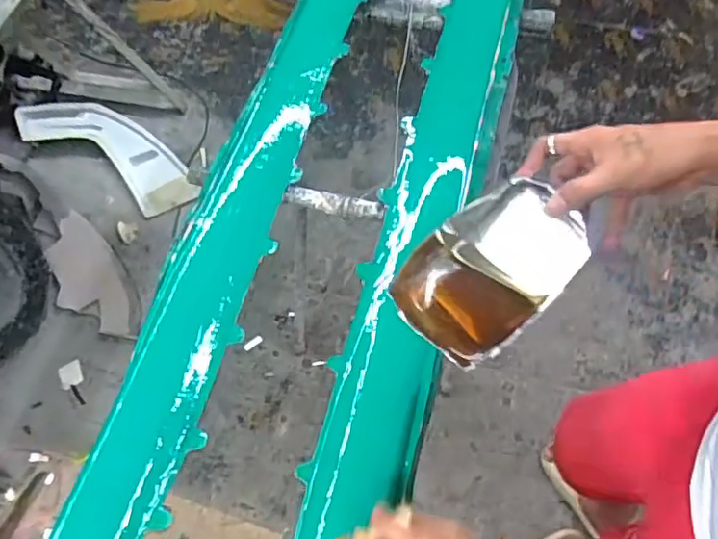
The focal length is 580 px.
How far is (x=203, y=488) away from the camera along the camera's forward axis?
1.396 metres

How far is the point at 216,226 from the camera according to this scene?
0.794 m

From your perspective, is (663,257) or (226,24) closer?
(663,257)

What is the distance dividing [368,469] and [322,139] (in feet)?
4.255

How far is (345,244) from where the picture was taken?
1.643 metres

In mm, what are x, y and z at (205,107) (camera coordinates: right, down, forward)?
(-522, -551, 1984)

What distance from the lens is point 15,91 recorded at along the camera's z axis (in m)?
1.917

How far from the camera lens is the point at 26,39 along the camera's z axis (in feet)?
5.776

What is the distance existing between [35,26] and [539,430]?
82.86 inches

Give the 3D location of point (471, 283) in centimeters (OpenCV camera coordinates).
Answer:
(11.3, 1.4, 58.8)

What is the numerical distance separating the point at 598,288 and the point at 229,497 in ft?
3.567

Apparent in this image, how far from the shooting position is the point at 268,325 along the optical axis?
1575 millimetres

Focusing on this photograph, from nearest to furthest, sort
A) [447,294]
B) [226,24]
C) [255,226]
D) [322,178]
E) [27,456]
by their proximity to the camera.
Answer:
[447,294] → [255,226] → [27,456] → [322,178] → [226,24]

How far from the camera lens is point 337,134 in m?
1.811

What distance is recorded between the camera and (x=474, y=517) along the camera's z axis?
4.331ft

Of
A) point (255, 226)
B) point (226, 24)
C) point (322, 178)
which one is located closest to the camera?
point (255, 226)

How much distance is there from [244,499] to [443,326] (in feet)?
3.339

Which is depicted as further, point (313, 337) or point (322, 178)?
point (322, 178)

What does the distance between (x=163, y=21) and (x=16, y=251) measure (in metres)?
0.951

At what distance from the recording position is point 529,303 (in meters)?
0.584

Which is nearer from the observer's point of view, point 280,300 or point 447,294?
point 447,294

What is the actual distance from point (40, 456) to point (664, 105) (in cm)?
203.1

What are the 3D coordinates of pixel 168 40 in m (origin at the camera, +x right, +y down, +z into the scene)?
(-0.666, -0.801, 2.044)
